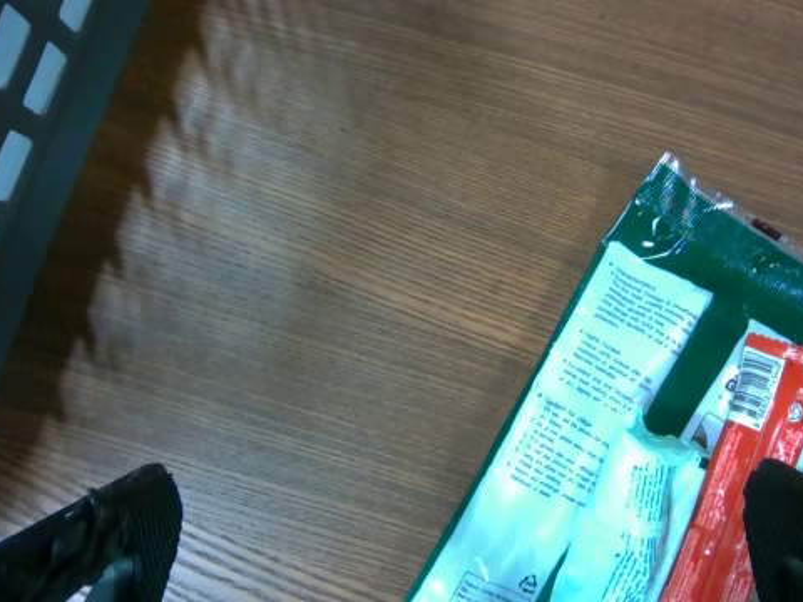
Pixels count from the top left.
**Question:** gripper has to go left to reach the green packet at (701, 278)?
Options: No | Yes
**Answer:** No

**Question:** how much further does the gripper need to advance to be level with the green packet at (701, 278)
Options: 155 mm | 87 mm | 276 mm | 491 mm
**Answer:** 155 mm

